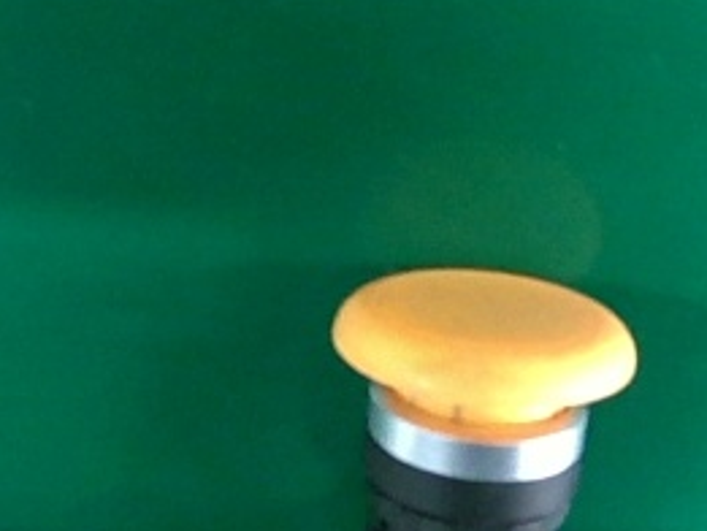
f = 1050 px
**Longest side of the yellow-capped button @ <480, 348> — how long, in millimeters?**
39 millimeters

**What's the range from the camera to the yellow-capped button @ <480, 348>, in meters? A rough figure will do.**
0.13 meters

